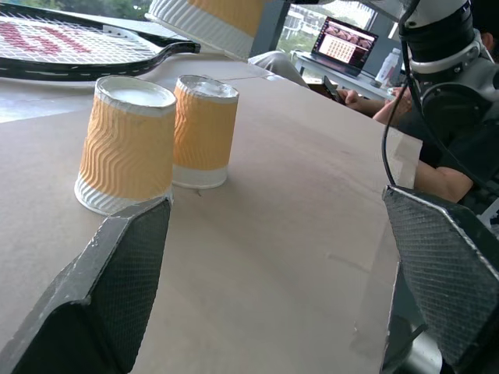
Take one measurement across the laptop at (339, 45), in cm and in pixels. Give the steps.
Real span ~ 27.2 cm
Edge pixels: (318, 36), (367, 57)
Span in the image = sqrt((367 - 318)**2 + (57 - 36)**2) = 53 px
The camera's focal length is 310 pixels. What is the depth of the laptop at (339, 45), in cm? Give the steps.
Distance = focal length * real span / span in the image = 310 * 27.2 / 53 = 159.1 cm
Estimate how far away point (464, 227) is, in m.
0.068
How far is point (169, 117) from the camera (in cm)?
20.4
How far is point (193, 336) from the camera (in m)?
0.164
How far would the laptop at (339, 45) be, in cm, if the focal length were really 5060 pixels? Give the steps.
Distance = focal length * real span / span in the image = 5060 * 27.2 / 53 = 2596.8 cm
